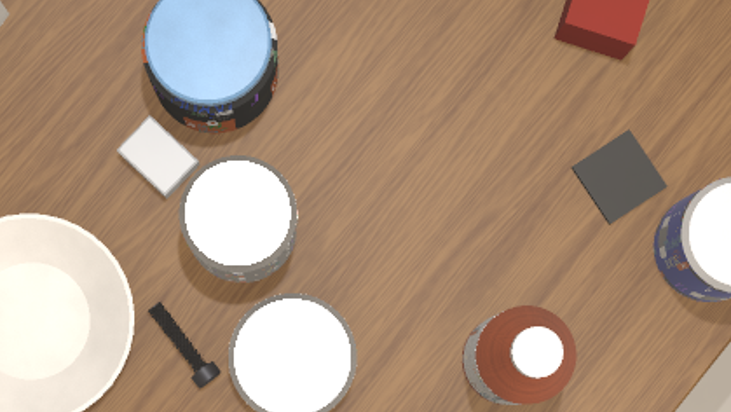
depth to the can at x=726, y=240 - 4ft.
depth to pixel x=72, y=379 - 5ft.
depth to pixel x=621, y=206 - 5ft.
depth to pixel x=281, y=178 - 4ft.
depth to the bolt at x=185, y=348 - 5ft.
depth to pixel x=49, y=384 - 5ft.
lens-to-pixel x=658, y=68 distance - 5ft.
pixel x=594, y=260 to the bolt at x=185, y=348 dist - 1ft.
